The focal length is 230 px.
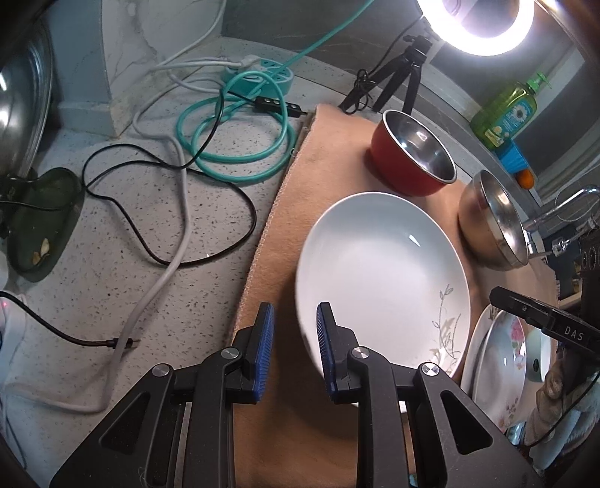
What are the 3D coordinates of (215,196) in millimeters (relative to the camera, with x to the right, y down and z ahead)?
(-77, -51, 210)

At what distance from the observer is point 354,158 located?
0.783ft

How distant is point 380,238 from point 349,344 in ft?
0.446

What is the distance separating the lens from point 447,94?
37.8 cm

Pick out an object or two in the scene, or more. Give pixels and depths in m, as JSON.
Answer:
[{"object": "white plate", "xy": [383, 278], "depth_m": 0.187}]

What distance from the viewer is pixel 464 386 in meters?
0.145

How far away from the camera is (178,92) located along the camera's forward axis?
10.09 inches

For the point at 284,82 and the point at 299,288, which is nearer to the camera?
the point at 299,288

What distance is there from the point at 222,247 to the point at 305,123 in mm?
218

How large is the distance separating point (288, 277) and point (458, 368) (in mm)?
201

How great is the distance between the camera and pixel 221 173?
22.2cm

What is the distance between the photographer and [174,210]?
191 millimetres

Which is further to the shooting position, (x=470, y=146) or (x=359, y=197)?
(x=470, y=146)

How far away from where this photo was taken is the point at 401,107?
0.363 m

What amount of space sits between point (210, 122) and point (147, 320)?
0.235 metres

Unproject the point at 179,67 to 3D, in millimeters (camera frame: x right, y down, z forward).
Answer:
(-136, -214, 181)

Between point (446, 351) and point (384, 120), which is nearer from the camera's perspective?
point (446, 351)

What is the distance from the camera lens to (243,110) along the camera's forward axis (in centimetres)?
27.1
